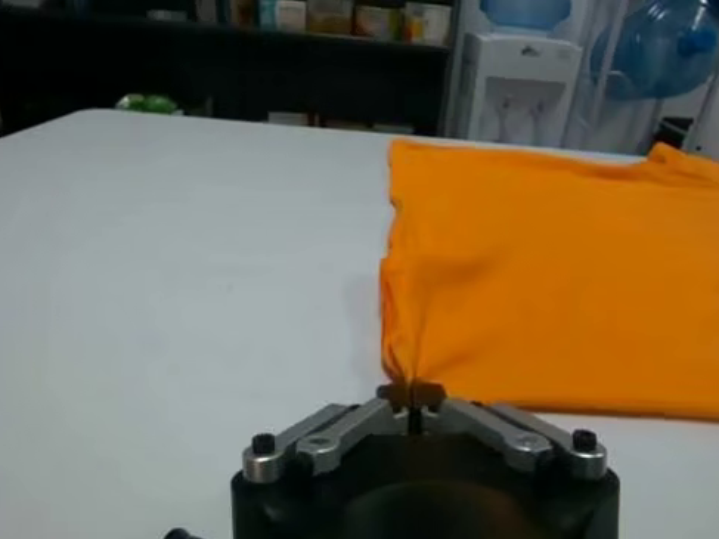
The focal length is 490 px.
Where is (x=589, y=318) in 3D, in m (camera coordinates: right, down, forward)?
(0.139, 0.029, 0.285)

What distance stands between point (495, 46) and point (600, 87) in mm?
373

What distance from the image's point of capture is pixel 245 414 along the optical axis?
21.4cm

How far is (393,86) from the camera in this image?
5.828 feet

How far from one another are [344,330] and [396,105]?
167.6 cm

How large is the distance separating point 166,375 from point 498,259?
216 millimetres

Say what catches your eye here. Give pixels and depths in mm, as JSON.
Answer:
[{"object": "fabric", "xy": [603, 278], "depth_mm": 316}]

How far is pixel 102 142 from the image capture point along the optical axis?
0.537 m

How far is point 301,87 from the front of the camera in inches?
70.99

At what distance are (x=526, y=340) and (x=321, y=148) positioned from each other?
0.365 metres

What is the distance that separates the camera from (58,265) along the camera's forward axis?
1.035 feet

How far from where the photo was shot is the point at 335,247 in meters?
0.350

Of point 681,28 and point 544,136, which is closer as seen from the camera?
point 681,28

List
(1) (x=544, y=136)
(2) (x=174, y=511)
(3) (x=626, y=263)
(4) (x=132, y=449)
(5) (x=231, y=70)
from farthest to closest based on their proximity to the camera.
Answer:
(5) (x=231, y=70) > (1) (x=544, y=136) > (3) (x=626, y=263) > (4) (x=132, y=449) > (2) (x=174, y=511)

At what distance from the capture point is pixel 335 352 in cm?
25.2

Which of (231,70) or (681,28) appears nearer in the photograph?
(681,28)

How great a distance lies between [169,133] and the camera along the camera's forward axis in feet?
1.896

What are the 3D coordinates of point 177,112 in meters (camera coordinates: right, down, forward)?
(-0.578, -0.499, 1.581)
